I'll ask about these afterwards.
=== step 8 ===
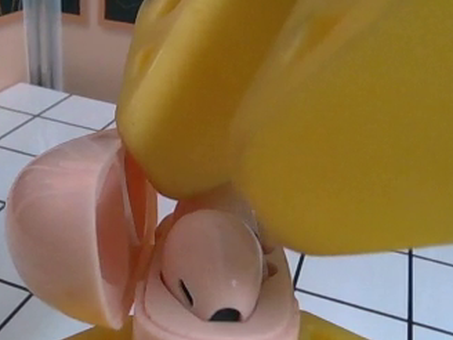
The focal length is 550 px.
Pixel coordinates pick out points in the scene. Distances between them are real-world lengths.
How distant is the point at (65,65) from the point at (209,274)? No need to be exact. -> 88 cm.
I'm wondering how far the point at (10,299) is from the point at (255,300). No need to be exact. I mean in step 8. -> 42 cm.
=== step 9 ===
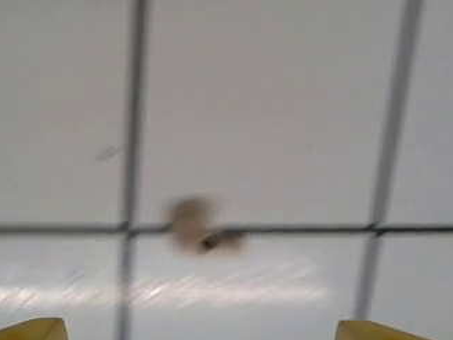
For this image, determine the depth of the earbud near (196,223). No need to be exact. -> 20 cm.
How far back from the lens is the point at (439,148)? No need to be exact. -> 22 cm.
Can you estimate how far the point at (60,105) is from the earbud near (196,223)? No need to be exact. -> 7 cm.
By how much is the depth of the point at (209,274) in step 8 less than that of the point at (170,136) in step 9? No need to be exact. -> 13 cm.
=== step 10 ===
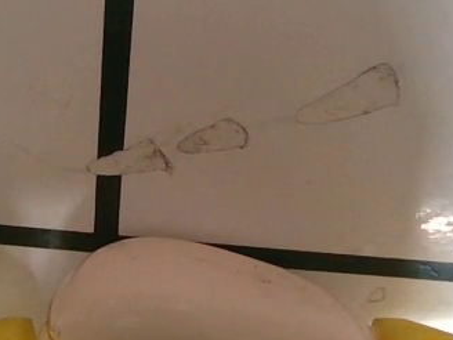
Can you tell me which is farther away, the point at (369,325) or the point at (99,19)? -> The point at (369,325).
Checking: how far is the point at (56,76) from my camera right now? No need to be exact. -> 8 cm.
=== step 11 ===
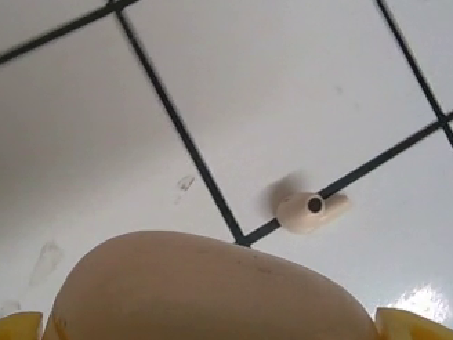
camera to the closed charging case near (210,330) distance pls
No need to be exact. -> 7 cm.
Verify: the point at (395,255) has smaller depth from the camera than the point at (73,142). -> No.
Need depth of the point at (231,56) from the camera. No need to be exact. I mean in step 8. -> 8 cm.
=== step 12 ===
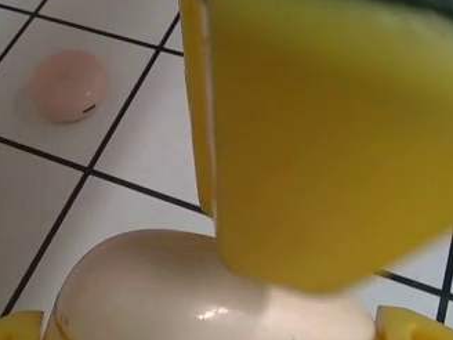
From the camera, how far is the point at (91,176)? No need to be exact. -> 31 cm.
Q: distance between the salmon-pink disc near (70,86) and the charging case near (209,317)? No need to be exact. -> 27 cm.
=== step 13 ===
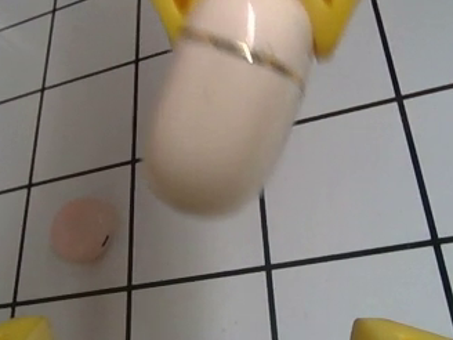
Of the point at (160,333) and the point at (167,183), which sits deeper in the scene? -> The point at (160,333).
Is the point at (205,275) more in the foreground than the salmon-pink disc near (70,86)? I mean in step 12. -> Yes.
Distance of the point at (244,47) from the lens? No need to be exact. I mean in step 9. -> 19 cm.
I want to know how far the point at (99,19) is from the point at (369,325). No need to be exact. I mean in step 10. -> 7 cm.
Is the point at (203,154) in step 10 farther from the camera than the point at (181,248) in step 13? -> No.
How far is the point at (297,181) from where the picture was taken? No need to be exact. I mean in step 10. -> 9 cm.
